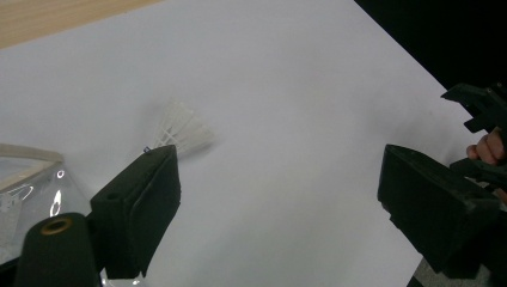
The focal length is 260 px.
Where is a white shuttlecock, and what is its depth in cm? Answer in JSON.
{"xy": [182, 130], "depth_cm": 30.5}
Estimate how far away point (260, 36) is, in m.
0.400
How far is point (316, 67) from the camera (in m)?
0.410
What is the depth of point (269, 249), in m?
0.284
